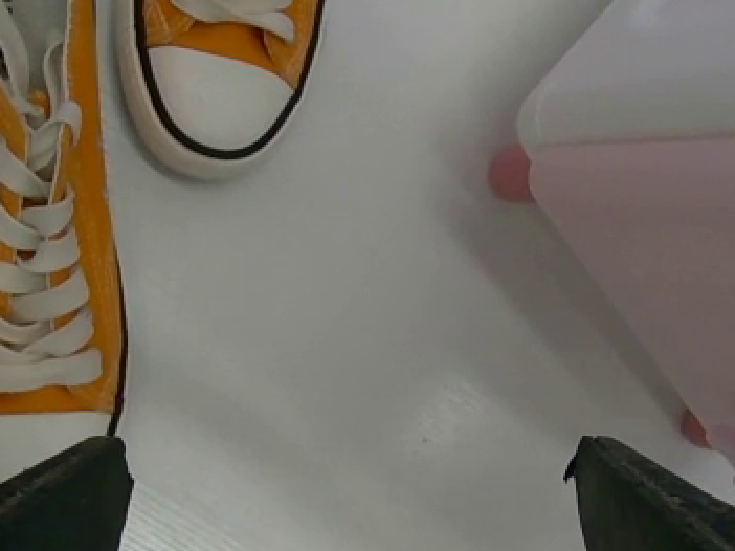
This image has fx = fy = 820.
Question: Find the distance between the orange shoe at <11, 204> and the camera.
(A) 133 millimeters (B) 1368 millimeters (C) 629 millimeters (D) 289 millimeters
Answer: (D) 289 millimeters

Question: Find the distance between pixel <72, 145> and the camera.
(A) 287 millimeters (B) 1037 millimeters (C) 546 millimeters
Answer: (A) 287 millimeters

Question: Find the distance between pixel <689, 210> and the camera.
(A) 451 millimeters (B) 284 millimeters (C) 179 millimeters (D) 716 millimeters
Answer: (B) 284 millimeters

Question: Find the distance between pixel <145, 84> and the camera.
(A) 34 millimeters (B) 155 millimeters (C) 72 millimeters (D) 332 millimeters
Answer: (D) 332 millimeters

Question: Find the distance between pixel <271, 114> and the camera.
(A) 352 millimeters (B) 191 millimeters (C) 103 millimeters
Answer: (A) 352 millimeters

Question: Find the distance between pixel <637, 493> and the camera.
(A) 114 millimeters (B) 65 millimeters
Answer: (A) 114 millimeters

